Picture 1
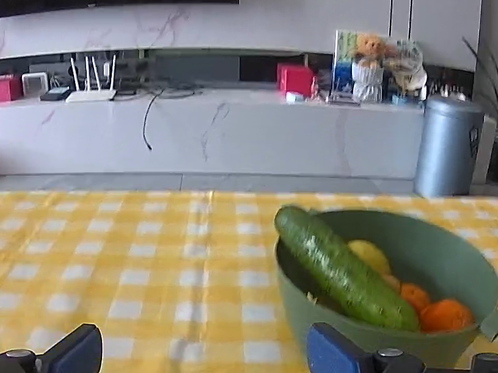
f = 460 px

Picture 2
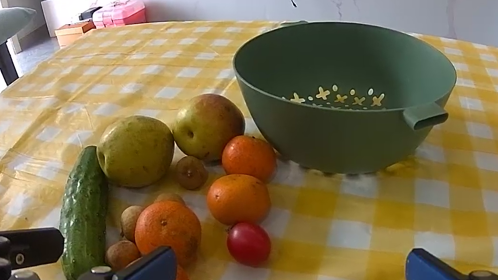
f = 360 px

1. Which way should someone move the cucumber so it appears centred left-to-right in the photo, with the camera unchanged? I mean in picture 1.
left
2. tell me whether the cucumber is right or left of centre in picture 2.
left
